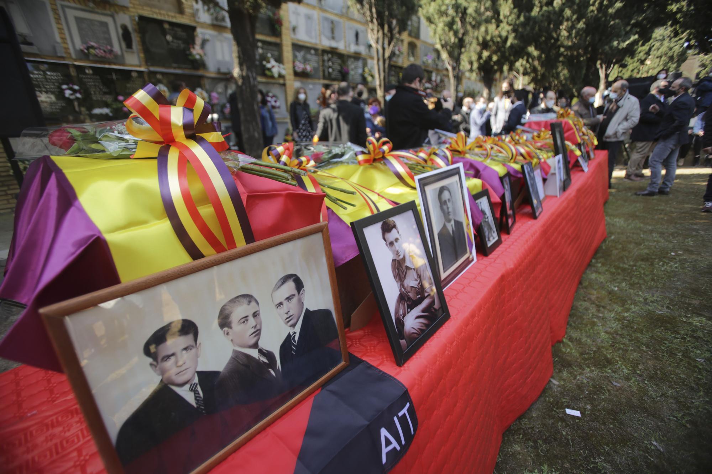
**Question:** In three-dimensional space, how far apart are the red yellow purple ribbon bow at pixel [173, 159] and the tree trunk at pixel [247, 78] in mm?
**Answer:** About 4305 millimetres

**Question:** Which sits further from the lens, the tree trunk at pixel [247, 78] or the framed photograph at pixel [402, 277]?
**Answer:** The tree trunk

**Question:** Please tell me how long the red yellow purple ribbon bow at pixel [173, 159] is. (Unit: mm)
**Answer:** About 318 millimetres

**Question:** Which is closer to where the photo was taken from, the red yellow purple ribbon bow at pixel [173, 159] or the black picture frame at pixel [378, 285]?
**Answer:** The red yellow purple ribbon bow

